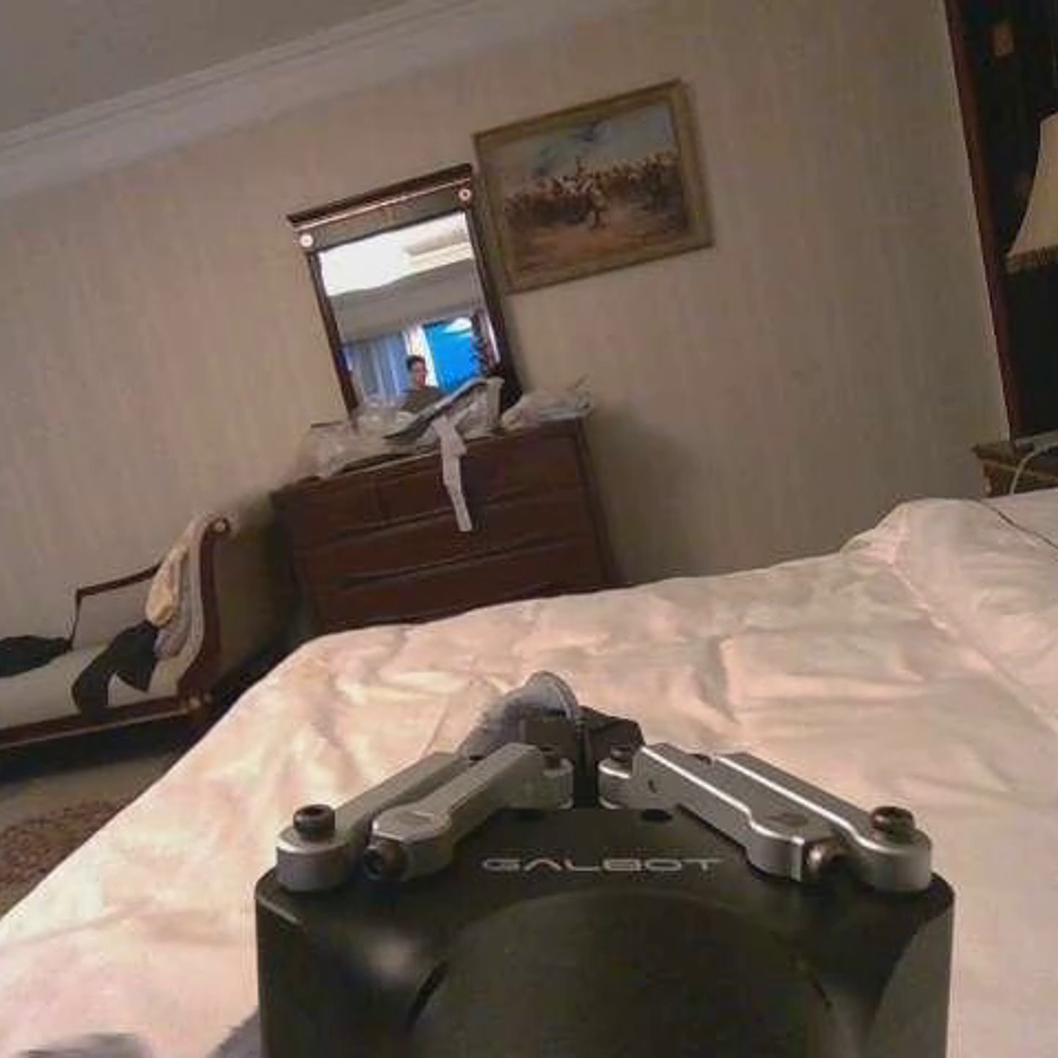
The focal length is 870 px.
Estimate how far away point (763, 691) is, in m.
1.002
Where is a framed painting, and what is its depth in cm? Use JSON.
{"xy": [591, 188], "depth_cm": 334.0}
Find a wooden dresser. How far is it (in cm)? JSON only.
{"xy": [380, 552], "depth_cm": 317.7}
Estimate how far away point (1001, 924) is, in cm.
52.7
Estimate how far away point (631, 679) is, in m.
1.118
